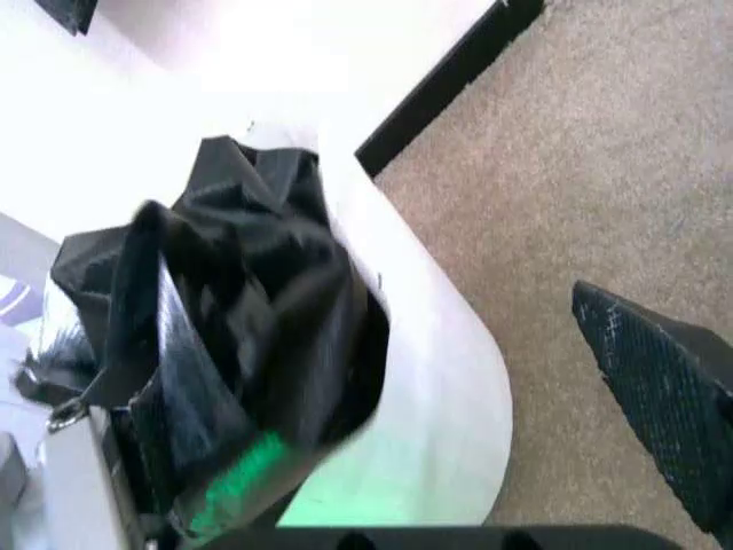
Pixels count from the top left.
The difference in camera distance, the surface at (529, 416) minus the trash bin at (447, 378), is 7.6 cm.
The surface at (409, 256) is at a depth of 25.8 cm.
The range from the camera to the surface at (165, 97) is 52.5 cm.
